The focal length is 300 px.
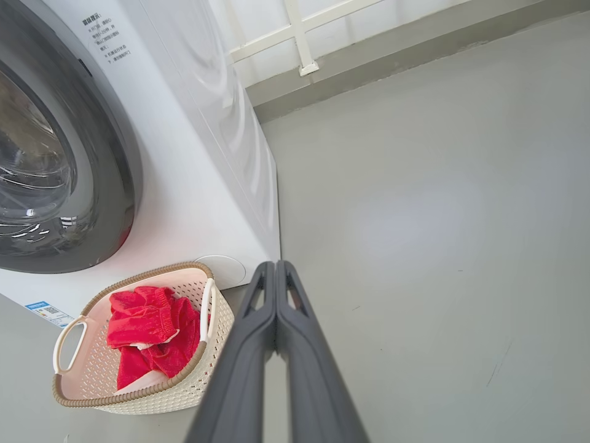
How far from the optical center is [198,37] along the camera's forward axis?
0.492 meters

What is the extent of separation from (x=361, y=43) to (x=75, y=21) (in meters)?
1.163

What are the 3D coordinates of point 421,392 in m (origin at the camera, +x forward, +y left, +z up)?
(0.403, -0.163, -0.220)

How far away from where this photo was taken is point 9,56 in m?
0.270

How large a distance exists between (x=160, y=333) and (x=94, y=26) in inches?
16.34

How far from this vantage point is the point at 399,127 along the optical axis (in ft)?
2.785

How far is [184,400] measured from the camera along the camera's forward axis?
1.397 feet

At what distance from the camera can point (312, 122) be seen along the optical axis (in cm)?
103.5

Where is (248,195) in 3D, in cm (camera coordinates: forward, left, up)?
(53.0, 8.3, 4.5)

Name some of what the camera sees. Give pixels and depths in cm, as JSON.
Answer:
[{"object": "basket", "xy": [217, 319], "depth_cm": 45.6}]

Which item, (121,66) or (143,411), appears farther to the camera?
(143,411)

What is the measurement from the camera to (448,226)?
57.3 cm

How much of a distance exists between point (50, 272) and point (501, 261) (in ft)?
2.462

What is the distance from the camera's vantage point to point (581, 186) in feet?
1.766

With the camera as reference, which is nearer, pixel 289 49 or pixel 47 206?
pixel 47 206

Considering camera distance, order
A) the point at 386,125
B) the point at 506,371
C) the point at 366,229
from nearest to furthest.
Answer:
the point at 506,371 → the point at 366,229 → the point at 386,125

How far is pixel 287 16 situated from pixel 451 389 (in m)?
1.214

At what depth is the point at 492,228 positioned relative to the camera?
541 millimetres
